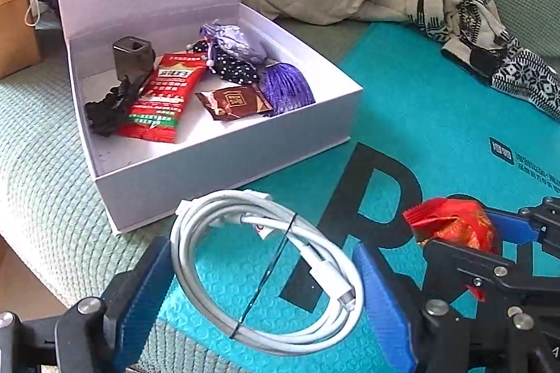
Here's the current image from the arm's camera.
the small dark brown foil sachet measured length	72 mm.
